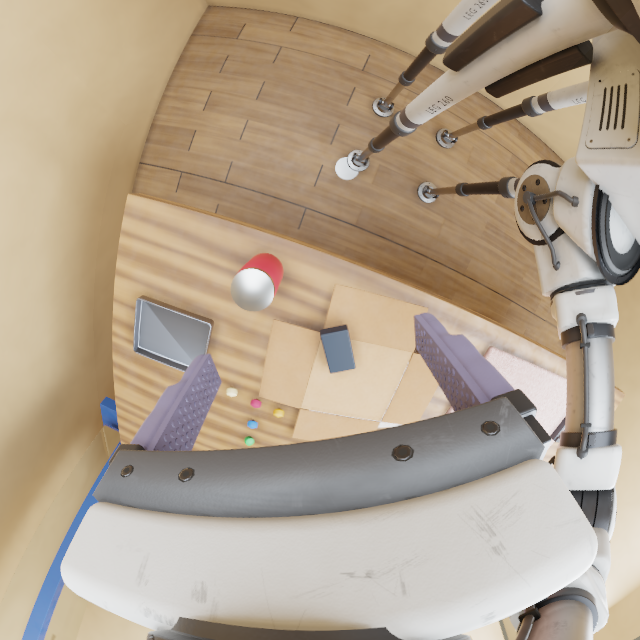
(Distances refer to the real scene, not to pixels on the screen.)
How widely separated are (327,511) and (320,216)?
48.67 inches

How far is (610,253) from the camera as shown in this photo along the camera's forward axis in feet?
0.561

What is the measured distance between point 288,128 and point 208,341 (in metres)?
0.976

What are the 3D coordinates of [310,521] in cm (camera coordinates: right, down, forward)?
(-0.2, 3.6, 4.3)

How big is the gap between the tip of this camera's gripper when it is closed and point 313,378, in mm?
469

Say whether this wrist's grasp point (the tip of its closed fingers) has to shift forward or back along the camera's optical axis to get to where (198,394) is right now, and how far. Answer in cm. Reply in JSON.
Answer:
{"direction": "back", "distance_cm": 2.5}

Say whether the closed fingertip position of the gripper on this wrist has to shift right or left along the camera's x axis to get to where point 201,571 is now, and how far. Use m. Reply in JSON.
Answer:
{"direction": "left", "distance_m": 0.016}

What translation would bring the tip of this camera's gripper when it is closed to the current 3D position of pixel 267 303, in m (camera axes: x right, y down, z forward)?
(-0.074, -0.041, 0.272)

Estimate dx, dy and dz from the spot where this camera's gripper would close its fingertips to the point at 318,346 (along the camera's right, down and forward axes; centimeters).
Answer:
(0.1, 3.7, 42.6)

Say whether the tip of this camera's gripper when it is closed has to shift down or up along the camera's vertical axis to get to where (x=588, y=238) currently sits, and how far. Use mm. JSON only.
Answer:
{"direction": "up", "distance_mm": 90}

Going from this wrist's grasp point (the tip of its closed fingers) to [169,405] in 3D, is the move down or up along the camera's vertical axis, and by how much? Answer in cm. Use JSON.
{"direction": "down", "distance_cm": 2.0}

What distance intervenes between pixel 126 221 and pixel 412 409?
76.7cm

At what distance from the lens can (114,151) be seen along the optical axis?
824mm

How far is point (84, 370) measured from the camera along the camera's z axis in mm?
1113

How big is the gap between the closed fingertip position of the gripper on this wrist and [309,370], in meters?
0.455

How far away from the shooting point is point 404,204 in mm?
1166

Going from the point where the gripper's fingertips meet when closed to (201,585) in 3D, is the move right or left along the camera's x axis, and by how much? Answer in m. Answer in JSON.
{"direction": "left", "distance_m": 0.016}

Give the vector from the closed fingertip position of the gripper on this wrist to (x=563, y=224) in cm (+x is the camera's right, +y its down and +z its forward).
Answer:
(24.2, -11.0, 4.8)

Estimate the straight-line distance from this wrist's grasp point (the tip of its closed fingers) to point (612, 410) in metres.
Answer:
0.297

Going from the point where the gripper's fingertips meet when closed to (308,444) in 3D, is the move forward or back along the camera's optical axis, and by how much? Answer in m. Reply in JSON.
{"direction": "back", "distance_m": 0.089}
